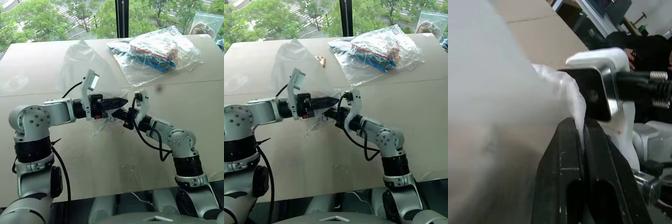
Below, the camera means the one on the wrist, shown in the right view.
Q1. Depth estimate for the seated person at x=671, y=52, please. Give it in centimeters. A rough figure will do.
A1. 97 centimeters

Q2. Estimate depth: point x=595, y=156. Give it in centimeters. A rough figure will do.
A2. 6 centimeters

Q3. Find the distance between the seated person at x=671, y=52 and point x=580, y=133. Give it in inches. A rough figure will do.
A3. 44 inches

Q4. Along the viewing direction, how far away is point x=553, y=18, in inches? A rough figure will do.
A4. 21 inches

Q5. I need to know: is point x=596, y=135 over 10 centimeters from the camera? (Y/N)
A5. N

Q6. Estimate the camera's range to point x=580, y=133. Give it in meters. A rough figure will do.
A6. 0.08 meters

